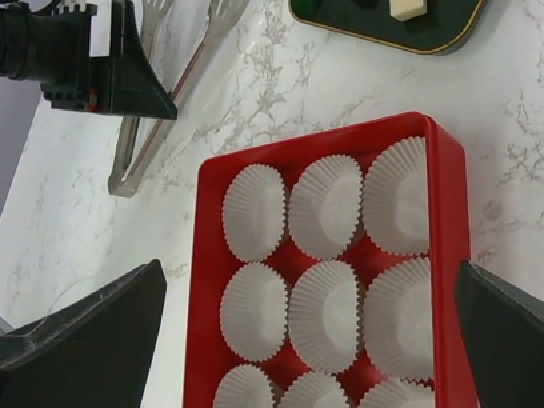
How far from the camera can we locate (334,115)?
0.44 m

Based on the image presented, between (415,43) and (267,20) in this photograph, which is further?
(267,20)

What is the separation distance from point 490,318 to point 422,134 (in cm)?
24.2

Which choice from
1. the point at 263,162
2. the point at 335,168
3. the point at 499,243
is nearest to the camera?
the point at 499,243

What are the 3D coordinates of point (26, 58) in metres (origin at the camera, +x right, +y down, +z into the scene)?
(-0.201, -0.120, 0.443)

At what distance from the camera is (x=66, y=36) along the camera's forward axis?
0.46m

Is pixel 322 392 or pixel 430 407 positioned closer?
pixel 430 407

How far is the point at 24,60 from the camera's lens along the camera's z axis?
0.44 meters

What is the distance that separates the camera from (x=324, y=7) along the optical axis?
463 millimetres

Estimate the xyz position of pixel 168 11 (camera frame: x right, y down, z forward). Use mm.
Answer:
(-120, -226, 620)

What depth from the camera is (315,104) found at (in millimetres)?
450

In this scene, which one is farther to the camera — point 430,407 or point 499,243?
point 499,243

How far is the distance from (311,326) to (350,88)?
7.71 inches

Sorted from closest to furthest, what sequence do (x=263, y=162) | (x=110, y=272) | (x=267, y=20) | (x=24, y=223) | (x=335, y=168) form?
(x=335, y=168) < (x=263, y=162) < (x=267, y=20) < (x=110, y=272) < (x=24, y=223)

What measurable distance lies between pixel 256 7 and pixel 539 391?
49.6cm

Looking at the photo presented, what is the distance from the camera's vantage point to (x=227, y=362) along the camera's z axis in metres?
0.42

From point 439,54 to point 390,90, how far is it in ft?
0.16

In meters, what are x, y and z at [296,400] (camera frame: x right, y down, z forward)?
(0.018, 0.138, 0.366)

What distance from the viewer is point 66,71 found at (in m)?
0.47

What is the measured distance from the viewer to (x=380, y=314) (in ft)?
1.12

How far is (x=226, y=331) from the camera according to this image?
0.41 metres

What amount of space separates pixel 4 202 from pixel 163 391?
19.58 inches

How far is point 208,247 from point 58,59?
0.21m
